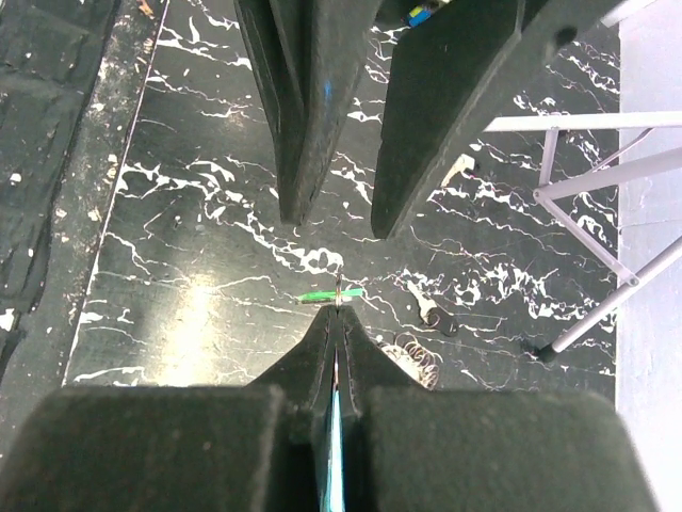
(1) Relative to the spot at (285,372), how far back does the spot at (221,309) sit, in m?
Solution: 0.257 m.
(2) Depth estimate for the spot at (179,180), please. (Unit: m)
Solution: 0.337 m.
(3) Say whether the spot at (212,95) sits closer to the lens than the spot at (645,89) does. (yes/no)
Solution: Yes.
